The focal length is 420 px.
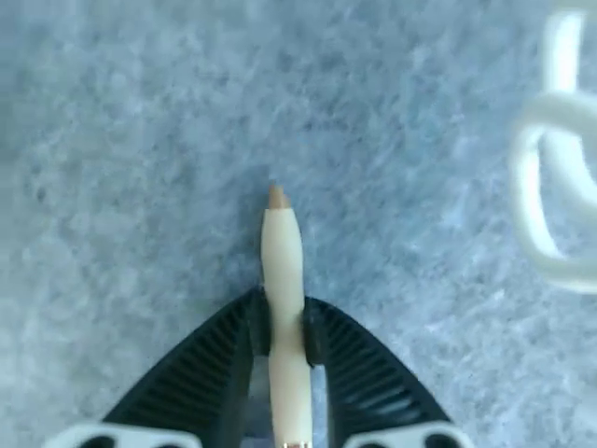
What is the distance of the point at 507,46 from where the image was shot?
0.119 m

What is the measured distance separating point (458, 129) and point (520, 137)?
1.9cm

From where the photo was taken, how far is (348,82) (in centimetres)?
11.6

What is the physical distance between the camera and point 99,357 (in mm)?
119

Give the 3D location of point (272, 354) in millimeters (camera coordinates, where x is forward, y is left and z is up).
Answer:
(117, 11, -36)

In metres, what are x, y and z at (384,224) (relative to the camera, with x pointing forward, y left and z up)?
(0.123, -0.022, 0.000)

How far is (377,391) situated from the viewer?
3.49 inches

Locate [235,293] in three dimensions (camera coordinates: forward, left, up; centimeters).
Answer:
(12.0, 2.2, -2.0)

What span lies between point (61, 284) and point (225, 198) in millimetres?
50

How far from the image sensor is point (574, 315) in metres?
0.132

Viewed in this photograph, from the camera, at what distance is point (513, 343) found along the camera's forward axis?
13.2 centimetres

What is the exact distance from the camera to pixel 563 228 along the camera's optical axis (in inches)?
5.07

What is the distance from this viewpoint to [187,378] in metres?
0.092

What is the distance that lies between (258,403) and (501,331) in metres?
0.077

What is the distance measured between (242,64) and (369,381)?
0.085 meters

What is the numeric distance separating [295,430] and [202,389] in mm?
42

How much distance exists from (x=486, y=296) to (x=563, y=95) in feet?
0.206

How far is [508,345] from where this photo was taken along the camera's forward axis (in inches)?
5.21
